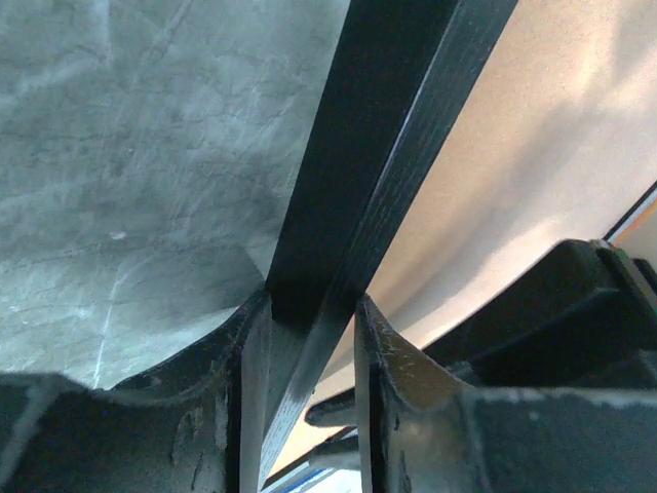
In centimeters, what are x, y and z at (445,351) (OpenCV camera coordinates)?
(4.3, 3.9, 16.4)

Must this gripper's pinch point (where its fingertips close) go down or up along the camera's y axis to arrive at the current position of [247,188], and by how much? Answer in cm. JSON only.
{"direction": "up", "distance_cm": 3.3}

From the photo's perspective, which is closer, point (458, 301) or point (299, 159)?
point (299, 159)

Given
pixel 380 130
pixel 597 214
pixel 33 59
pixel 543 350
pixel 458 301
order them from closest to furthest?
pixel 33 59 → pixel 380 130 → pixel 543 350 → pixel 458 301 → pixel 597 214

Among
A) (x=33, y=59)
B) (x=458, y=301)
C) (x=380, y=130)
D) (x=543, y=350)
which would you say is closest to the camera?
(x=33, y=59)

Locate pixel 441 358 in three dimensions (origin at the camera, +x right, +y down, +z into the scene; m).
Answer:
(0.042, 0.042, 0.163)

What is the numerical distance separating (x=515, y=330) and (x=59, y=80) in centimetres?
14.4

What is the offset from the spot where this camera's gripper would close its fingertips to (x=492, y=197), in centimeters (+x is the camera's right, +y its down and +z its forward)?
(8.9, -4.4, 7.8)

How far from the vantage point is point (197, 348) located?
9.3cm

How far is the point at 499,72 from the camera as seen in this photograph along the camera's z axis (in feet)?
0.48

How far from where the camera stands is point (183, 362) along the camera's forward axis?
0.09 metres

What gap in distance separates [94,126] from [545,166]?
23.0 centimetres

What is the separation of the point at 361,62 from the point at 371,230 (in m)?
0.04

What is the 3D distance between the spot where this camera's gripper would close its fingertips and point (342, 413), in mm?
53

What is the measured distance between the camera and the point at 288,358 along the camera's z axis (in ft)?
0.50

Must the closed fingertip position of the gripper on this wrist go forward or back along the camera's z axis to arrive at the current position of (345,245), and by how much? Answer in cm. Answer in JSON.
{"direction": "back", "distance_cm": 3.3}

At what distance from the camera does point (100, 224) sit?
0.09 meters

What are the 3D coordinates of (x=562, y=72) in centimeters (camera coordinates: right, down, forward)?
(9.4, -7.0, 17.7)

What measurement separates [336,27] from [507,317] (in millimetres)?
111

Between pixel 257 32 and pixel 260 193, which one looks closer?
pixel 257 32

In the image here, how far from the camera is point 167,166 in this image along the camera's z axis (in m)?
0.09

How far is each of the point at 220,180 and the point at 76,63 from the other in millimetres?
41

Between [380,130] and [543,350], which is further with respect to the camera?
[543,350]

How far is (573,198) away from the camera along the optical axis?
0.32 metres

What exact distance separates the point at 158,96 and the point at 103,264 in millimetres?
42

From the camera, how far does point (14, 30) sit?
6.2 centimetres

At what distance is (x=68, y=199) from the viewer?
8.5cm
